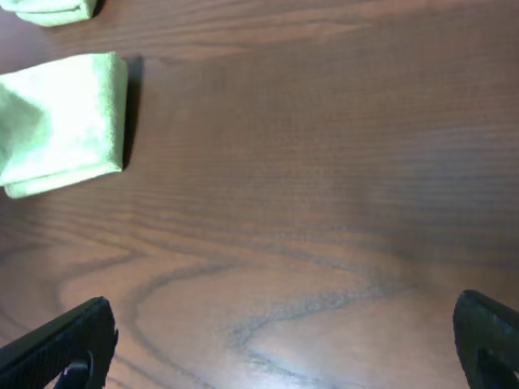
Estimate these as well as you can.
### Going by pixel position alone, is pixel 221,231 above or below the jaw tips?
Pixel 221,231 appears above the jaw tips in the photo.

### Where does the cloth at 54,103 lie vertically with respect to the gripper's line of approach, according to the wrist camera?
For the arm to point straight at the cloth at 54,103, its up/down shift in the gripper's own frame is 13 mm up.

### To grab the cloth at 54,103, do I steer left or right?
With the gripper as reference, the cloth at 54,103 sits to the left.

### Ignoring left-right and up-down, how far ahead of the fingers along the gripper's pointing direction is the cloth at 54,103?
Moving straight along its axis, the tool tip reaches the level of the cloth at 54,103 after 255 mm.

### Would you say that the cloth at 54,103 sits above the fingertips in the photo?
Yes.

